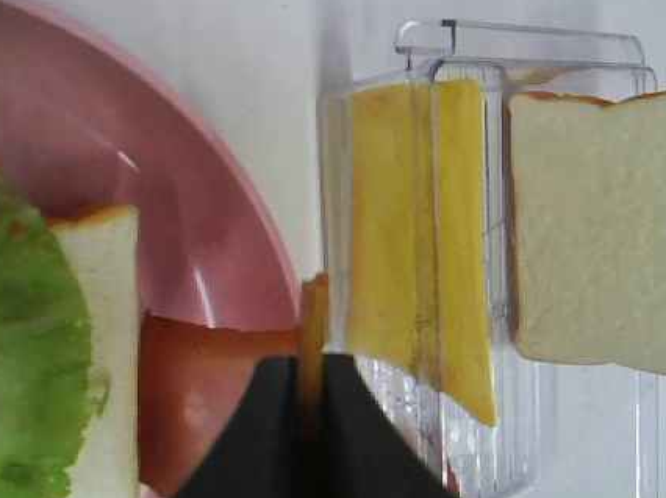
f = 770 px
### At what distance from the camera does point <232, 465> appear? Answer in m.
~0.086 meters

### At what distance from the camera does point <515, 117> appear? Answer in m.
~0.307 meters

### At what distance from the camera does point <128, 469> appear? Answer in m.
~0.186 meters

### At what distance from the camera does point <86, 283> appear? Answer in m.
~0.173 meters

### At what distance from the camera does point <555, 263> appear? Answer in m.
~0.306 meters

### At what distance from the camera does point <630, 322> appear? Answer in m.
~0.291 meters

